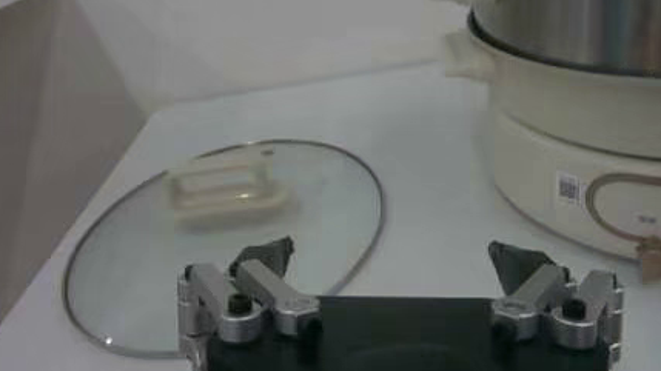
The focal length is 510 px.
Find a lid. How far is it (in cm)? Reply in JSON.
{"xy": [256, 193], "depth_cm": 43.8}
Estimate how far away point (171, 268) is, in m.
0.42
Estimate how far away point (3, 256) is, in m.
0.89
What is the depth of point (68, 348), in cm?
36.5
